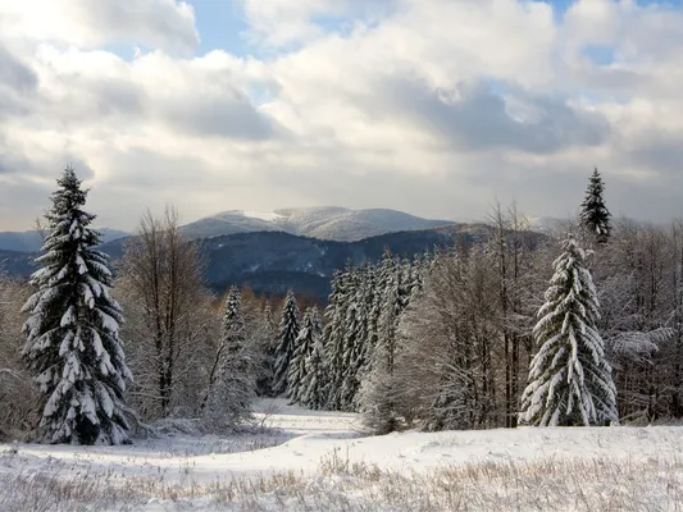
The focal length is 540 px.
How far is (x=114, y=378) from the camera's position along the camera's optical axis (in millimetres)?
21513

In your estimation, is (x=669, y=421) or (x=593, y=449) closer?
(x=593, y=449)

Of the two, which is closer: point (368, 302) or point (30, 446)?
point (30, 446)

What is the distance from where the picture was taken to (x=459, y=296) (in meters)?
28.4

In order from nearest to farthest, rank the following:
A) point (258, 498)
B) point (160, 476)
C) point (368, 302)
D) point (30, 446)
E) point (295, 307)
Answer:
point (258, 498), point (160, 476), point (30, 446), point (368, 302), point (295, 307)

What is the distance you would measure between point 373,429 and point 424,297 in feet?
27.9

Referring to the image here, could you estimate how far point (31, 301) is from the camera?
68.3ft

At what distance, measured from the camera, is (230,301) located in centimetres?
5951

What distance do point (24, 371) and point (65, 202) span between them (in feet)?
22.8

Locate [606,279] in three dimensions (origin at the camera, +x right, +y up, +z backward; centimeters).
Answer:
(1371, -123, -2834)

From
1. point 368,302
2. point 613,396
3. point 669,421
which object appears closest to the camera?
point 613,396

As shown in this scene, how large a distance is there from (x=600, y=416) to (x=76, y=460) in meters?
19.5

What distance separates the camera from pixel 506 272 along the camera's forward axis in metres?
28.0

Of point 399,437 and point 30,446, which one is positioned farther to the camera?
point 30,446

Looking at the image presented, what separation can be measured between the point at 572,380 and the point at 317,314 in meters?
45.0

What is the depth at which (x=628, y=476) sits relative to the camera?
812cm

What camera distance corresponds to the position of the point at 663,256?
31869mm

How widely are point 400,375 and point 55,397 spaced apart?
18120mm

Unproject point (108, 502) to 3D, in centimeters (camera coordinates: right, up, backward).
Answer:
(-331, -351, -766)

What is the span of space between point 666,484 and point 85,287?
19.9 m

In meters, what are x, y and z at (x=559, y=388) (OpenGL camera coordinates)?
(8.50, -5.18, -21.36)

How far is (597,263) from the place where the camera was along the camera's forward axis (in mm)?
28602

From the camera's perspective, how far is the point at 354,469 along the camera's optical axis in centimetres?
1020
